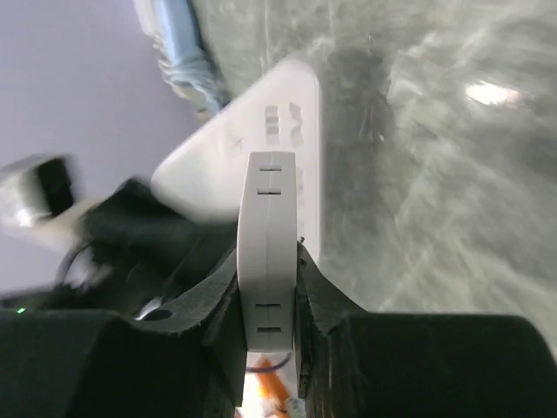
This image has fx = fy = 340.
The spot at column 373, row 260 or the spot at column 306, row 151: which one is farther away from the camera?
the spot at column 373, row 260
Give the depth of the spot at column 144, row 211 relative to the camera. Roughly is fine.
About 0.28 m from the camera.
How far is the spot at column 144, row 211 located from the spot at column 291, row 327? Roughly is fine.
Roughly 0.28 m.
